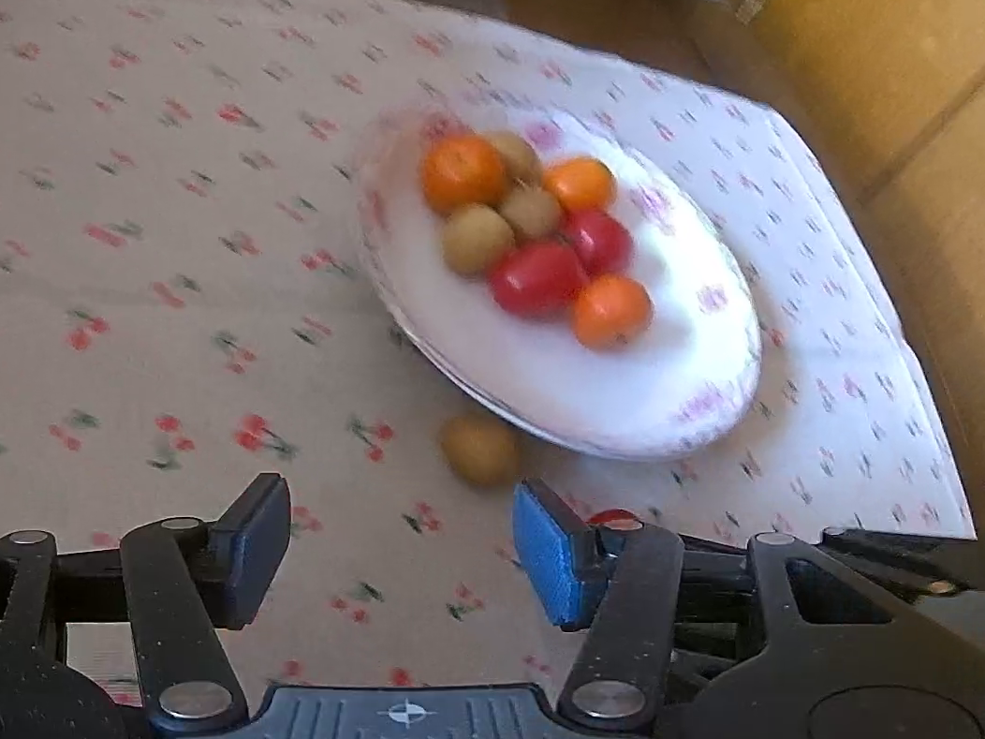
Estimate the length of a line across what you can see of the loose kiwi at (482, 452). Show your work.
Actual size ≈ 2.6 cm
Edge pixels: (441, 452), (521, 452)
Apparent size = 521 - 441 = 80 px
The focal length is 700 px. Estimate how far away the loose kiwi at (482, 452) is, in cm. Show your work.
Depth = focal length × actual size / apparent size = 700 × 2.6 / 80 = 22.8 cm
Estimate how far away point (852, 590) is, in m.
0.072
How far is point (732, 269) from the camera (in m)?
0.299
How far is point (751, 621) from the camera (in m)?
0.075
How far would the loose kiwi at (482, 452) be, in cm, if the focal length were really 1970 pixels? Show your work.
Depth = focal length × actual size / apparent size = 1970 × 2.6 / 80 = 64.0 cm
